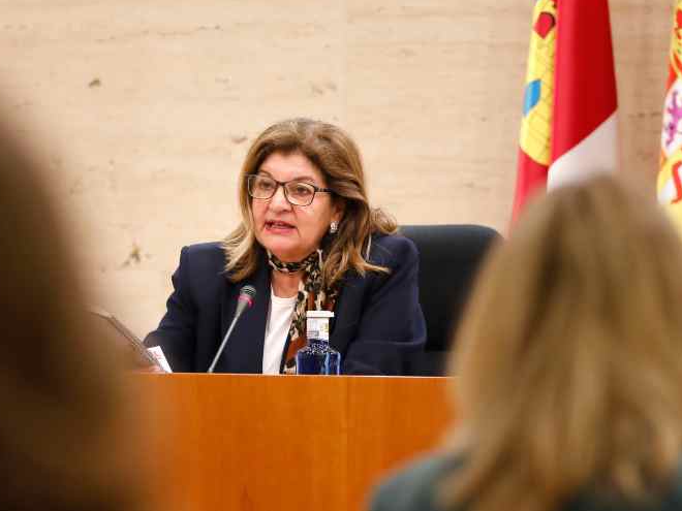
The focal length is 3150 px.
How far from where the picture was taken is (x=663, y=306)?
10.4 ft

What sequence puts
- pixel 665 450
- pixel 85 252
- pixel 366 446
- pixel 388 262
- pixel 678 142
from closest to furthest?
1. pixel 85 252
2. pixel 665 450
3. pixel 366 446
4. pixel 388 262
5. pixel 678 142

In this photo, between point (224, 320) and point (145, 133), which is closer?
point (224, 320)

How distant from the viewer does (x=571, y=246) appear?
3.23 metres

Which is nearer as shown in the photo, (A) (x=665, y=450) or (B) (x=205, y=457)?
(A) (x=665, y=450)

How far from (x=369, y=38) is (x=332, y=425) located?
17.2 ft

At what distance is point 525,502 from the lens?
3037 millimetres

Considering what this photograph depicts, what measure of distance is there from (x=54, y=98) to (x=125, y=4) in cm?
44

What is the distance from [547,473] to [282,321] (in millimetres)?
5404

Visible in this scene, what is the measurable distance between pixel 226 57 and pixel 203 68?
99mm

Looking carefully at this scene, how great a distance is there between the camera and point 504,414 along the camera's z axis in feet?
10.3

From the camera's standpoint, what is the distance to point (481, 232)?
842 cm

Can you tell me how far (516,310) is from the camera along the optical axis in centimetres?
321

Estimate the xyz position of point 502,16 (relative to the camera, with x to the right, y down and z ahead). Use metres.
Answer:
(0.57, -0.85, 11.11)

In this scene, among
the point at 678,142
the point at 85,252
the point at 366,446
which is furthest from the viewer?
the point at 678,142

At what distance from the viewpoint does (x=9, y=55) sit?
11622 mm

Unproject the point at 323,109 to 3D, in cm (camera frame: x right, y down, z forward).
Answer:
(-6, -52, 1129)

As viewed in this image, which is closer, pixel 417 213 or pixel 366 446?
pixel 366 446

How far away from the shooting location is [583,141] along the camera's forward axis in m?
10.2

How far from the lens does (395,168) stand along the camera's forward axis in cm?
1122

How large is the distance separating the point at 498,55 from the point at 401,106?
0.40 meters

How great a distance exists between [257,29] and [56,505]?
32.2 feet

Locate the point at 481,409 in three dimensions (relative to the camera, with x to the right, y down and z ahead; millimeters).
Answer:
(143, 157, 3208)
